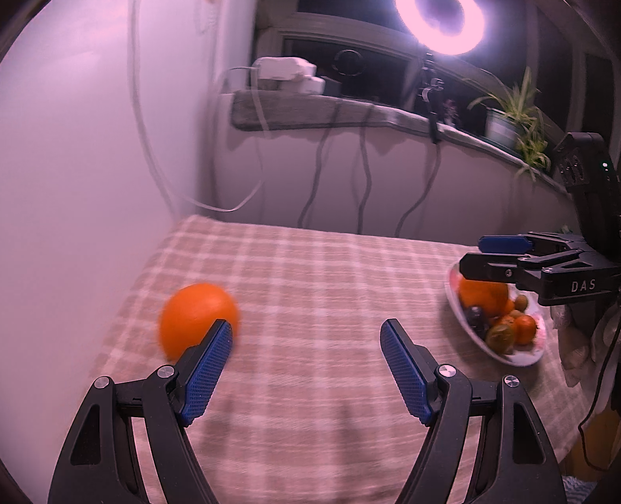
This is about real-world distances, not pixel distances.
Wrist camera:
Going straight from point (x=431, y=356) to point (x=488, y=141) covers 715 millimeters.
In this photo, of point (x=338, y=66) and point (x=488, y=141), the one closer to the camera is point (x=488, y=141).
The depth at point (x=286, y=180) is 499 millimeters.
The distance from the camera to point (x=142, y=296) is 215 millimeters.
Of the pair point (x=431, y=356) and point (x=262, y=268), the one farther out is point (x=262, y=268).
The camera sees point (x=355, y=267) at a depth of 300 millimeters.
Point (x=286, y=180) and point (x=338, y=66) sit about 904 millimeters from each other.
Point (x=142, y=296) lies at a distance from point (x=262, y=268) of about 144 millimeters.
